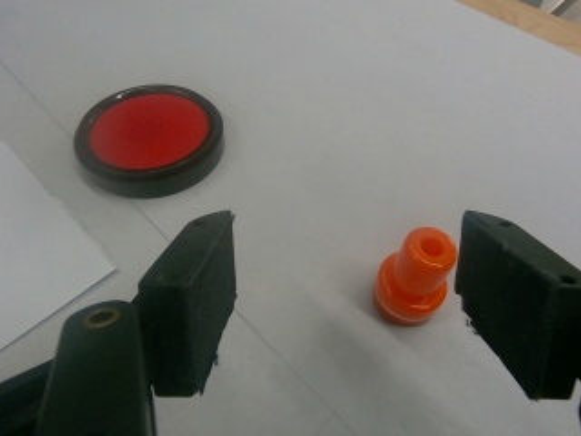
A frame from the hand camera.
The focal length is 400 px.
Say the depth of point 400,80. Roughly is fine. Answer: Close to 25cm.
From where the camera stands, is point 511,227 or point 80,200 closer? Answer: I'd say point 511,227.
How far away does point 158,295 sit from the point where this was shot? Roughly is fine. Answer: Roughly 7cm.
